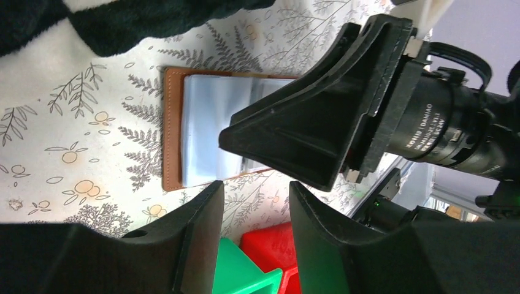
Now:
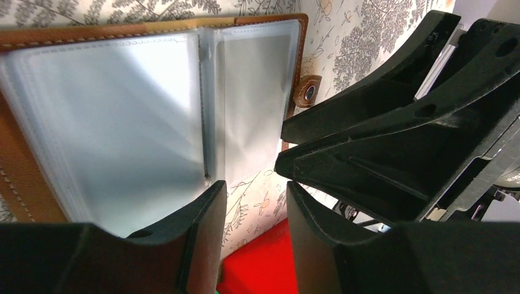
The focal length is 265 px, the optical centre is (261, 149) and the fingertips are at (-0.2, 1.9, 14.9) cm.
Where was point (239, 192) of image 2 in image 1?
[259, 181]
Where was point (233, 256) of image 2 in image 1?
[250, 233]
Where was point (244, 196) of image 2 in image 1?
[262, 186]
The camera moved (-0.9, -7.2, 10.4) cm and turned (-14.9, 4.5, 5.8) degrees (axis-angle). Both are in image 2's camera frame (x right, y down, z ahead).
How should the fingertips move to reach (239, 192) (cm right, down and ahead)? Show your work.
Same point in image 1: (259, 181)
Lens distortion: small
Without the rotation = (259, 181) rotated by (14.9, -4.5, -5.8) degrees = (238, 113)
Parallax in y = 113 - 192 = -79 px
Pixels from centre = 113 - 149 = -36 px
Depth = (focal length × move down - pixels from centre × move ahead) / parallax = (265 × (-7.2) - (-36) × 10.4) / (-79) = (-1908 - (-374.4)) / (-79) = -1533.6 / (-79) = 19.4 cm
Right of the camera = (x - centre x) × depth / focal length = (239 - 261) × 19.4 / 265 = -1.6 cm
Down from the camera = (y - centre y) × depth / focal length = (192 - 149) × 19.4 / 265 = 3.1 cm
Offset = (right, down, depth) - fingertips = (-1.6, 3.1, 19.4) - (-0.2, 1.9, 14.9) = (-1.4, 1.2, 4.5) cm
If I closed now, would that point be between the fingertips? no
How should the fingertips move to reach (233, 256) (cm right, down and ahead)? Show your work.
Same point in image 1: (250, 233)
Lens distortion: small
Without the rotation = (250, 233) rotated by (14.9, -4.5, -5.8) degrees = (235, 163)
Parallax in y = 163 - 256 = -93 px
Pixels from centre = 163 - 149 = 14 px
Depth = (focal length × move down - pixels from centre × move ahead) / parallax = (265 × (-7.2) - 14 × 10.4) / (-93) = (-1908 - 145.6) / (-93) = -2053.6 / (-93) = 22.1 cm
Right of the camera = (x - centre x) × depth / focal length = (233 - 261) × 22.1 / 265 = -2.3 cm
Down from the camera = (y - centre y) × depth / focal length = (256 - 149) × 22.1 / 265 = 8.9 cm
Offset = (right, down, depth) - fingertips = (-2.3, 8.9, 22.1) - (-0.2, 1.9, 14.9) = (-2.1, 7.0, 7.2) cm
If I closed now, would that point be between the fingertips? no
